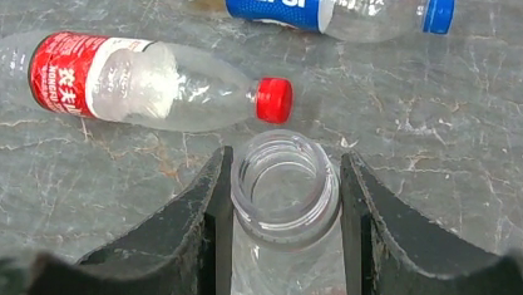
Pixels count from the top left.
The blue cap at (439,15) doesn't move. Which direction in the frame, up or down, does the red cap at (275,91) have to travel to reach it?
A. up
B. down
A
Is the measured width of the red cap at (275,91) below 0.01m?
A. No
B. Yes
A
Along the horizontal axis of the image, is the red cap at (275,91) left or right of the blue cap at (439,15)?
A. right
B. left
B
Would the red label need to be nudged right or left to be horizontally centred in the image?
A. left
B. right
B
